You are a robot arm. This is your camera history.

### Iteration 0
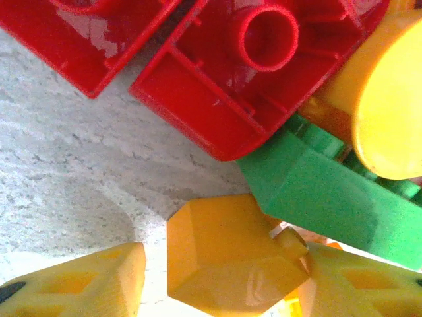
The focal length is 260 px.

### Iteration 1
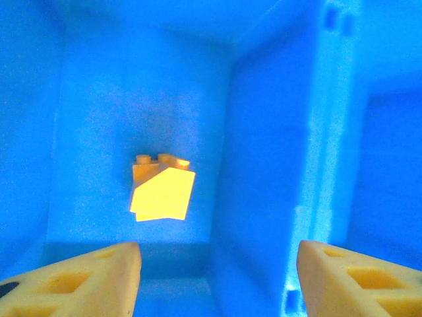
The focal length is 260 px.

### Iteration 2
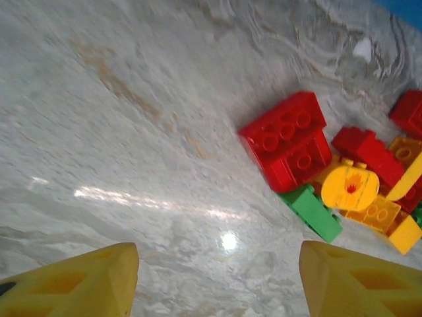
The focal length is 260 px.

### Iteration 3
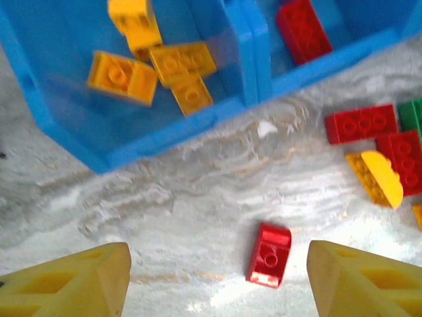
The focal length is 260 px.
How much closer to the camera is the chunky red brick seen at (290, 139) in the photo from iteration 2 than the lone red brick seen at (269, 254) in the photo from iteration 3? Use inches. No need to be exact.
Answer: 2 inches
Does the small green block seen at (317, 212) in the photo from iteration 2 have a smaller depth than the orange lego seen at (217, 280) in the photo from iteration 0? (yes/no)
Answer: No
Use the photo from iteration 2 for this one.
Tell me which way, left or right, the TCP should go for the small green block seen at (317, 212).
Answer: Right
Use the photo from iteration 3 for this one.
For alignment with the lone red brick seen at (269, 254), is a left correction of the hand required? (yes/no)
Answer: No
